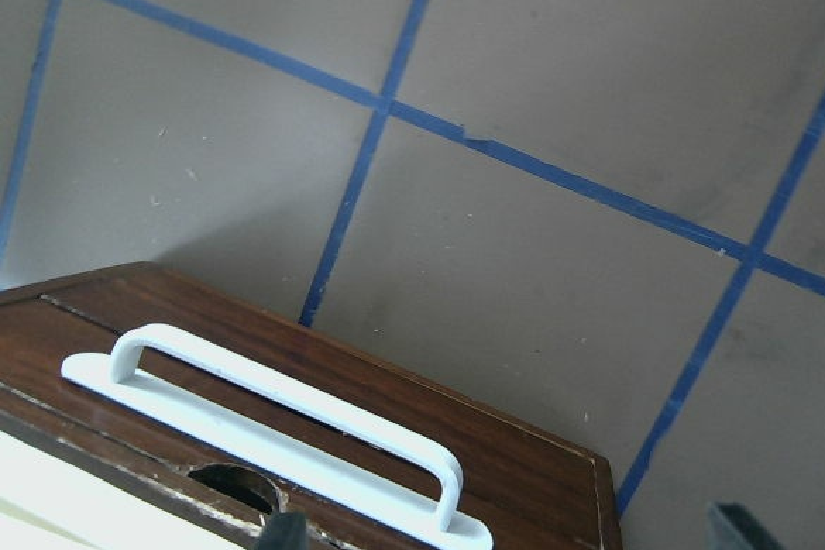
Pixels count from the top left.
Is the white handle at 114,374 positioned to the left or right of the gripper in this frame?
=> Left
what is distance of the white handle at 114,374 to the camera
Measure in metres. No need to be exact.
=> Approx. 0.29 m
